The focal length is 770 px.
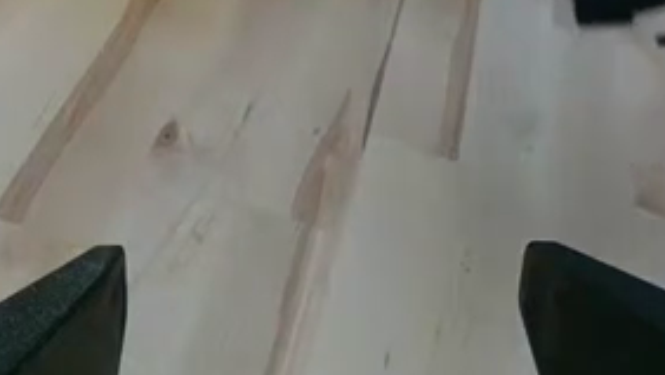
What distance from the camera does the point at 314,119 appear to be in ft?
1.171

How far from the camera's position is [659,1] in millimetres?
275

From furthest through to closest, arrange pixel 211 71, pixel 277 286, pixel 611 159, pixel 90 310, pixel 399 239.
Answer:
1. pixel 611 159
2. pixel 211 71
3. pixel 399 239
4. pixel 277 286
5. pixel 90 310

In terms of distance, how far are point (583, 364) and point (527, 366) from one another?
22.1 centimetres

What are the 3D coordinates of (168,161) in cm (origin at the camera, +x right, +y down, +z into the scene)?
(-7.0, -1.1, 31.8)

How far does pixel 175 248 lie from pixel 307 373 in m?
0.069

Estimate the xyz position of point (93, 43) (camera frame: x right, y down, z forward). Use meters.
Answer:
(-0.113, -0.068, 0.347)

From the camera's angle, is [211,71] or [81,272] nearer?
[81,272]

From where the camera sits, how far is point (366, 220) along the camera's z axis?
1.079ft

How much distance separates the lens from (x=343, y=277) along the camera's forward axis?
30.8 centimetres

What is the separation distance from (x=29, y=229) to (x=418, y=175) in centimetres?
17.0

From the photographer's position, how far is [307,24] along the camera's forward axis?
396 mm

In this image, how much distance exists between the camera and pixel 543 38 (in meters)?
0.443

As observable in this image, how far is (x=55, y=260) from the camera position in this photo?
0.277 m

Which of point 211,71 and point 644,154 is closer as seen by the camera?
point 211,71

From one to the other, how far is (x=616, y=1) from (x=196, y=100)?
178 millimetres

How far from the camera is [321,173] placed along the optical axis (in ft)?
1.107

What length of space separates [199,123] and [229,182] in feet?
0.112

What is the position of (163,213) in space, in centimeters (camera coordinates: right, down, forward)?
(-6.8, 1.0, 30.2)

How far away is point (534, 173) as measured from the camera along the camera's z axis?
14.70 inches

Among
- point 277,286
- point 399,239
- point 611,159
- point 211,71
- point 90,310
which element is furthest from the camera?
point 611,159

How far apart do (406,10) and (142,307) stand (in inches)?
9.21

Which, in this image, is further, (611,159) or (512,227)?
(611,159)
